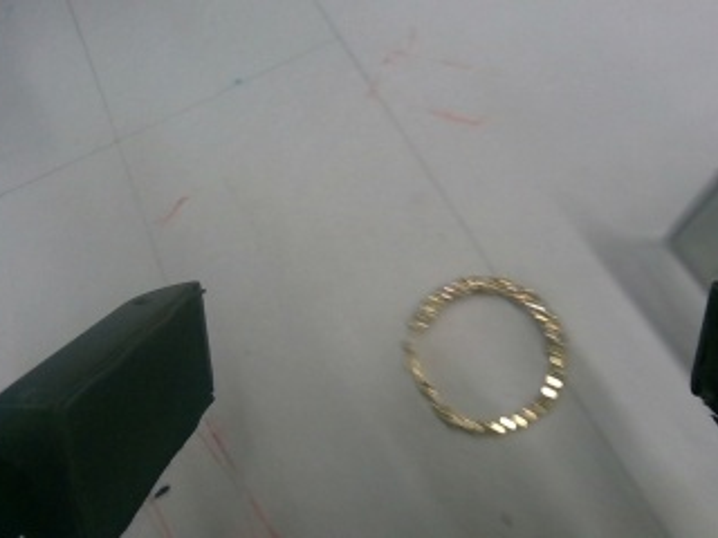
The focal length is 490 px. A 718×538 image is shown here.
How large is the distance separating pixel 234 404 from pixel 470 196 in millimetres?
95

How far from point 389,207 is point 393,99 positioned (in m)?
0.043

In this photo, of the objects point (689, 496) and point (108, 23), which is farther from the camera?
point (108, 23)

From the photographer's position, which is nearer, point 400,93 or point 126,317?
point 126,317

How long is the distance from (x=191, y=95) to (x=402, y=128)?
0.083m

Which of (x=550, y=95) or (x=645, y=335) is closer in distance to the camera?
(x=645, y=335)

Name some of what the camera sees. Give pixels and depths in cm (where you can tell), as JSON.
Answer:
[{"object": "gold ring", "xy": [485, 357]}, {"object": "white table", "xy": [270, 135], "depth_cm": 17.6}]

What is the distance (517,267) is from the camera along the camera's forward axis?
0.142 metres

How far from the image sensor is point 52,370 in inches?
2.60

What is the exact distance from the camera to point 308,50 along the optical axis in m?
0.188

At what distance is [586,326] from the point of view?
13.2 centimetres

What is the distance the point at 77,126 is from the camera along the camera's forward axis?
0.193 metres

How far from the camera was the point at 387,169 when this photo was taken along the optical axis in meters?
0.163

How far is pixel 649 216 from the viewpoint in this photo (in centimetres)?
14.0

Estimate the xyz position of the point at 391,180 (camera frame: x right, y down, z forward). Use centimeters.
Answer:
(1.1, -2.9, 16.1)

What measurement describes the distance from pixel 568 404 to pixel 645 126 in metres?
0.095

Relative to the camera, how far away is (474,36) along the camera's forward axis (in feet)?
0.582

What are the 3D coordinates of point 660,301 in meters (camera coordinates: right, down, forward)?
(0.085, 0.009, 0.130)
